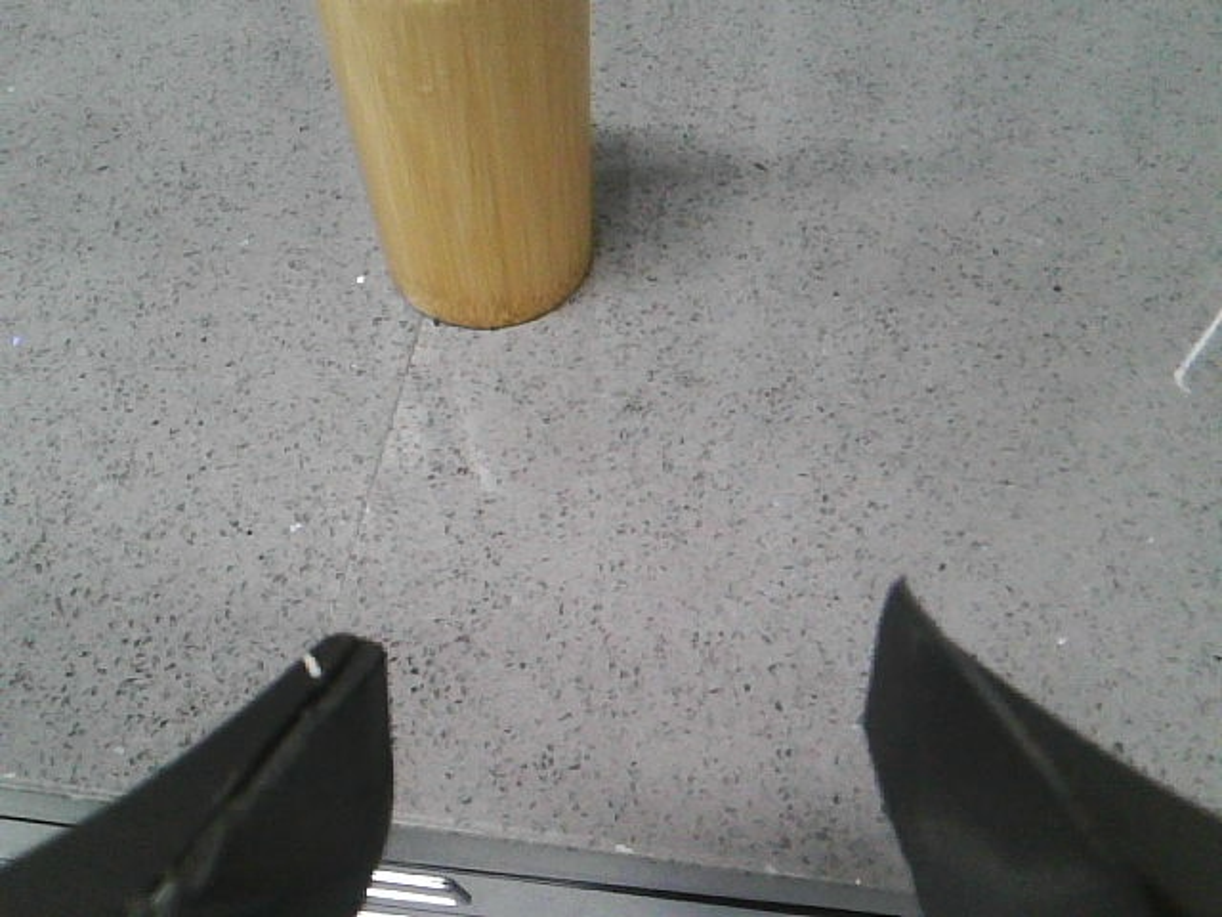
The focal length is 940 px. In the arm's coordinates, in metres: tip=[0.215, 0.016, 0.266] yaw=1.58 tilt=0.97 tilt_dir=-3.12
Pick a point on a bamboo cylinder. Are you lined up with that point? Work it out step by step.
Bamboo cylinder: at (464, 90)
Where the gripper would land if it went straight down: (648, 907)
Error right in the picture ≈ -0.042 m
Error up in the picture ≈ 0.191 m
Picture right, in the arm's axes = (cos(yaw), sin(yaw)) = (cos(1.58), sin(1.58)) = (-0.009, 1.000)
Picture up, in the arm's axes = (-sin(yaw), cos(yaw)) = (-1.000, -0.009)
Move = error right * picture right + error up * picture up = -0.042 * (-0.009, 1.000) + 0.191 * (-1.000, -0.009) = (-0.191, -0.044) m
Target = tip + move = (0.215, 0.016) + (-0.191, -0.044) = (0.024, -0.028) m
Length of the move = sqrt((-0.191)^2 + (-0.044)^2) = 0.196 m
Lined up (within 0.02 m)? 0.196 >= 0.02, so no
